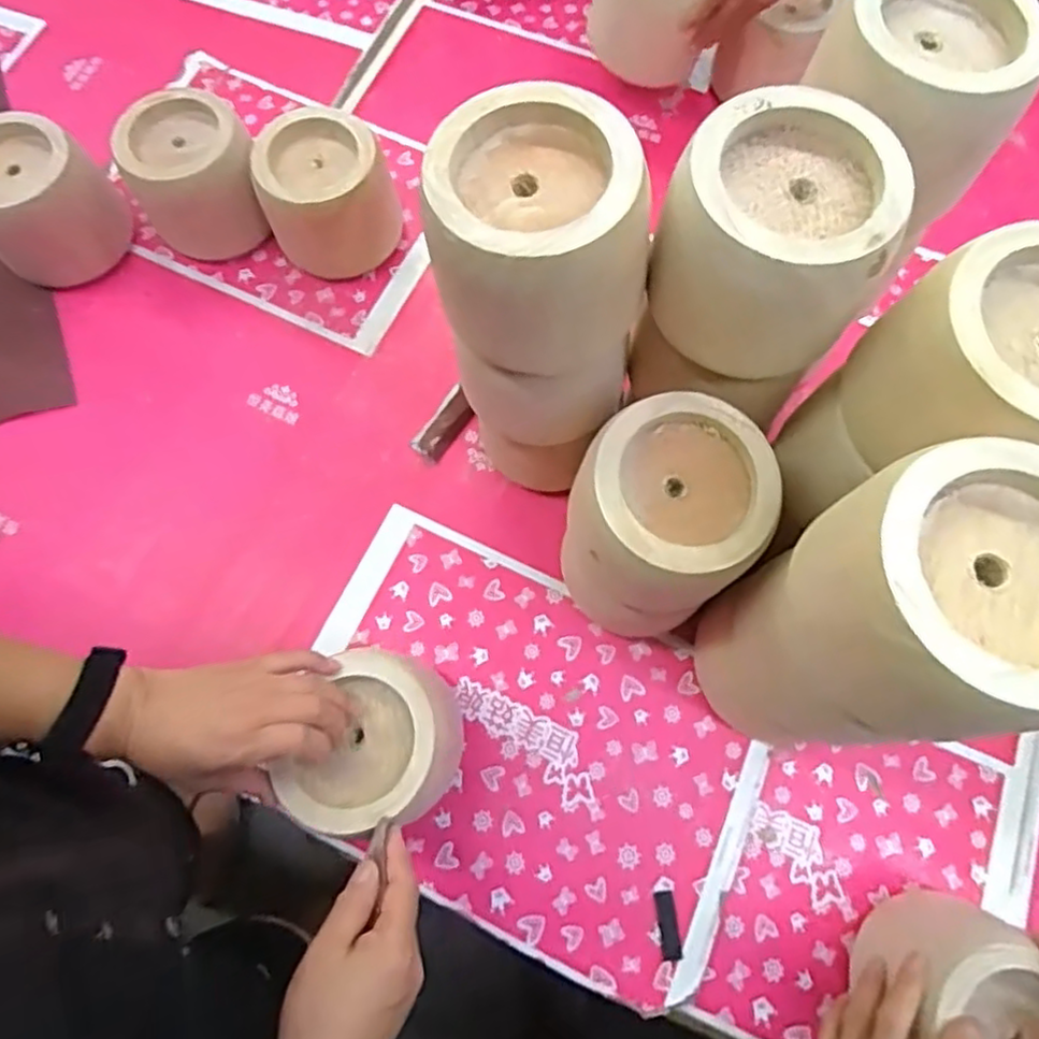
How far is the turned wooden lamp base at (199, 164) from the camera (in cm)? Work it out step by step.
Opposite edges: (152, 93), (238, 257)
Physical size ≈ 20.1 cm
Size in the image = sqrt((238 - 152)^2 + (257 - 93)^2) = 185 px
Focal length ≈ 730 px
Depth = focal length * physical size / size in the image = 730 * 20.1 / 185 = 79.3 cm
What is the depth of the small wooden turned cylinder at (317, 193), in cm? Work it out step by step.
Opposite edges: (295, 109), (359, 277)
Physical size ≈ 19.2 cm
Size in the image = sqrt((359 - 295)^2 + (277 - 109)^2) = 180 px
Depth = focal length * physical size / size in the image = 730 * 19.2 / 180 = 77.9 cm
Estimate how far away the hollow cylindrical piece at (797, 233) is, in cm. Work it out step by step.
Opposite edges: (781, 87), (781, 377)
Physical size ≈ 17.7 cm
Size in the image = 377 - 87 = 290 px
Depth = focal length * physical size / size in the image = 730 * 17.7 / 290 = 44.6 cm
